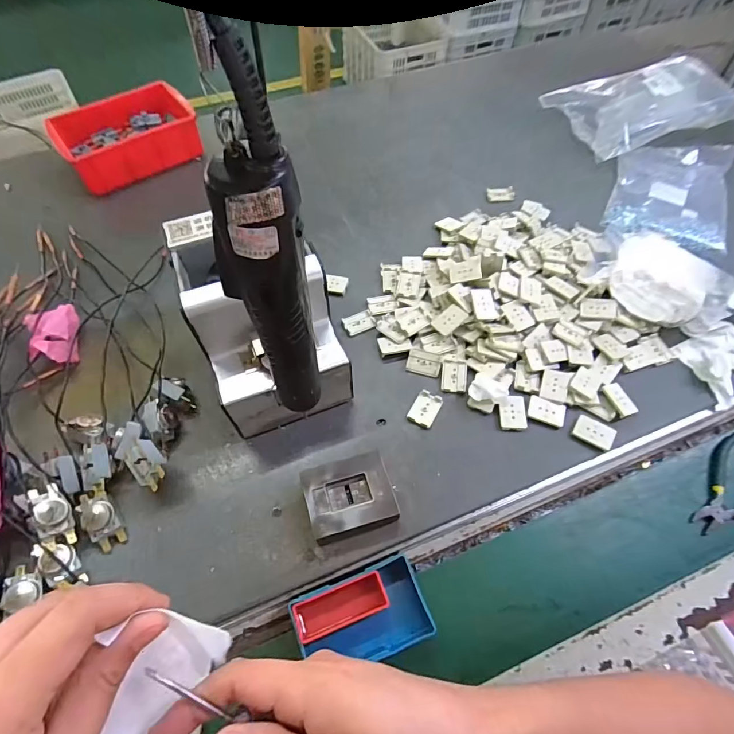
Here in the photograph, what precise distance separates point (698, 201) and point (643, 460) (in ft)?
1.263

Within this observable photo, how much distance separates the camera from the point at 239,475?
417 mm

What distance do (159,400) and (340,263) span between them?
287 mm

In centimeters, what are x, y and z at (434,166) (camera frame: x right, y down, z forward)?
(10.7, -31.7, 67.8)

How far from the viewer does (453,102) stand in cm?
77.3

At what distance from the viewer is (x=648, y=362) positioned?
18.70 inches

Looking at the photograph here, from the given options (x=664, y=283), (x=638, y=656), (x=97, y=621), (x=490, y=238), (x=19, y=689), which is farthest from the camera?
(x=490, y=238)

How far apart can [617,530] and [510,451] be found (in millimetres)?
128

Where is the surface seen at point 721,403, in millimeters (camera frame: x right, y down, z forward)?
(385, 41, 461)

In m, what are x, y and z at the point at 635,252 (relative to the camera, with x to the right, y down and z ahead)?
(0.318, -0.135, 0.508)

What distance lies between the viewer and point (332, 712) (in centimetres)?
17.4

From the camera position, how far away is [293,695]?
0.179m

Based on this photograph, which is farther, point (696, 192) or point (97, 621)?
point (696, 192)

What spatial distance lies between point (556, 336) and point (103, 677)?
0.488m

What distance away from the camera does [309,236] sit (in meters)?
0.583

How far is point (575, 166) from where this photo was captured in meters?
0.654

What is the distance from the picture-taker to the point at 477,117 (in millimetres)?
742

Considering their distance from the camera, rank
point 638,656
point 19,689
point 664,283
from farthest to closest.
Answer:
point 664,283, point 638,656, point 19,689

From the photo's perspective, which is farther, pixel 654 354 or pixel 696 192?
pixel 696 192

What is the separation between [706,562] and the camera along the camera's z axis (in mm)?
402

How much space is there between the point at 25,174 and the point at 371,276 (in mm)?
583

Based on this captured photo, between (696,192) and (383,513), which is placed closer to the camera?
(383,513)

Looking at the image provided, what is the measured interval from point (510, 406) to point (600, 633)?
220 mm
